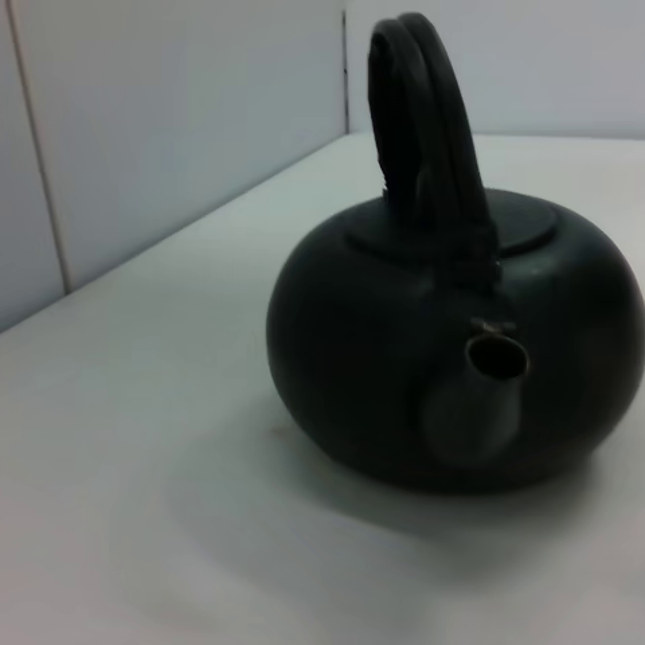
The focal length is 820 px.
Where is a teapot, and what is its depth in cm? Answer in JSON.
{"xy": [457, 325], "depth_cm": 24.6}
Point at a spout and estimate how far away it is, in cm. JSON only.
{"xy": [472, 406], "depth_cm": 22.6}
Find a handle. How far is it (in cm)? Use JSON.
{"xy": [427, 160], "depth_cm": 24.4}
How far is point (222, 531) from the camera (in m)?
0.285
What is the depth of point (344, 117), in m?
0.782
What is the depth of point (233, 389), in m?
0.373
